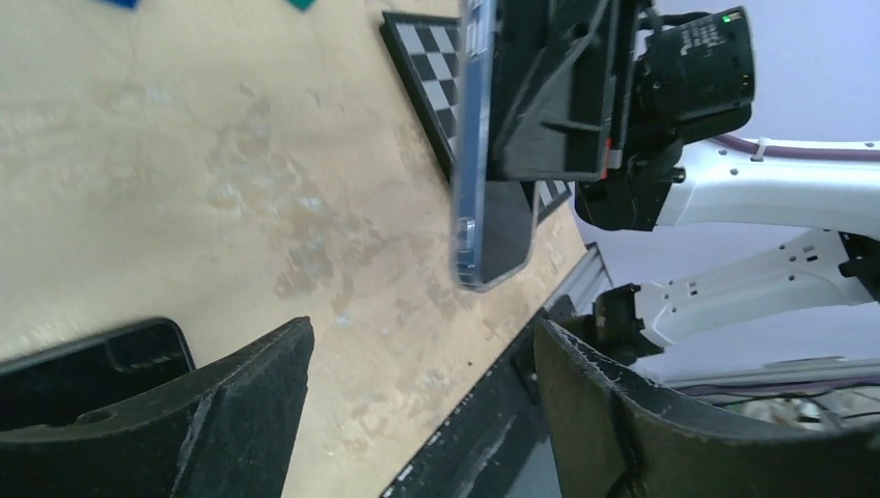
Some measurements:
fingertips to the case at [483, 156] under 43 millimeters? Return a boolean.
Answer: False
